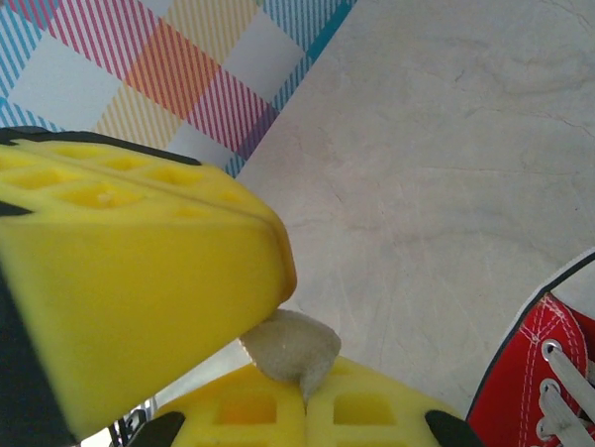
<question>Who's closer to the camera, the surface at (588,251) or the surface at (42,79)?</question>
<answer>the surface at (588,251)</answer>
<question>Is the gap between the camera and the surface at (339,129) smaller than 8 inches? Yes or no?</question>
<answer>no</answer>
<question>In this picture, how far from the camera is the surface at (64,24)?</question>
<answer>16.6 inches</answer>
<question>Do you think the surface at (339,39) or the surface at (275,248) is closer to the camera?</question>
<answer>the surface at (275,248)</answer>
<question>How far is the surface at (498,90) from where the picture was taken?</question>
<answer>11.2 inches</answer>
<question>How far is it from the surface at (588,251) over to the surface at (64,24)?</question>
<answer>20.2 inches</answer>
